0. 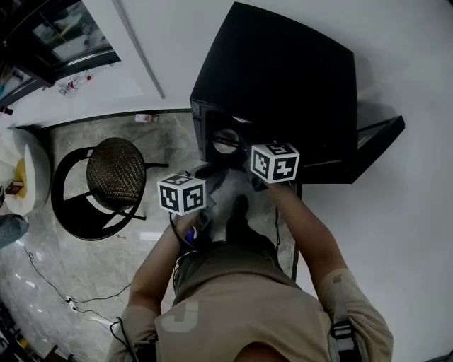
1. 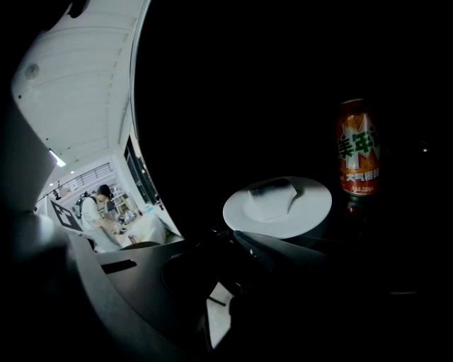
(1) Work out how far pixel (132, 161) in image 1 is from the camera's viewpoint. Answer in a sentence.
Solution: Pixel (132, 161) in image 1 sits about 1.99 meters away.
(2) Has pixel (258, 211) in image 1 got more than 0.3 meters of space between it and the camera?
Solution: nope
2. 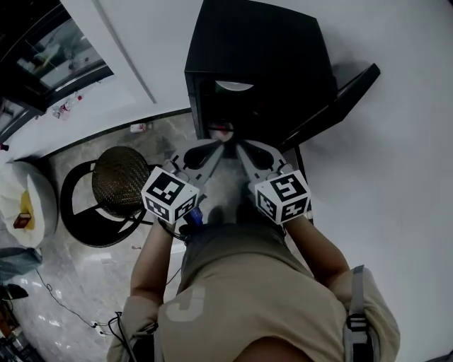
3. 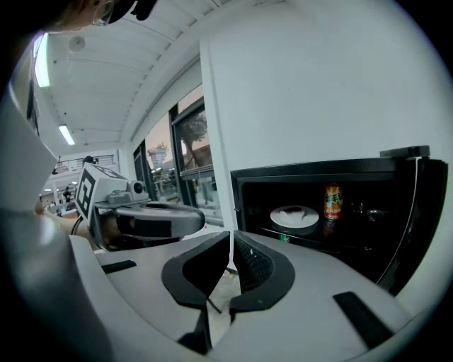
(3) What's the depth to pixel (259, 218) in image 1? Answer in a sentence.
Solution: It's 0.13 meters away.
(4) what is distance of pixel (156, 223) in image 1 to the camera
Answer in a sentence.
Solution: I'd estimate 1.50 meters.
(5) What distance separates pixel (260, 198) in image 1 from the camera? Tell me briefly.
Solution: Estimated at 0.15 meters.
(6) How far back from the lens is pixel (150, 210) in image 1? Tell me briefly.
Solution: Roughly 2.03 meters from the viewpoint.
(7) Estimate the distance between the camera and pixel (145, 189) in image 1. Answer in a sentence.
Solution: It's about 2.18 meters away.
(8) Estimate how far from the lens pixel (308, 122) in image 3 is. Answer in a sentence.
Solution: I'd say 0.42 meters.
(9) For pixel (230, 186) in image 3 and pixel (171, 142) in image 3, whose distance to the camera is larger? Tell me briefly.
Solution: Pixel (171, 142) in image 3, by depth.
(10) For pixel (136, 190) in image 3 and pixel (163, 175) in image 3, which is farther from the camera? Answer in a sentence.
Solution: My answer is pixel (163, 175) in image 3.
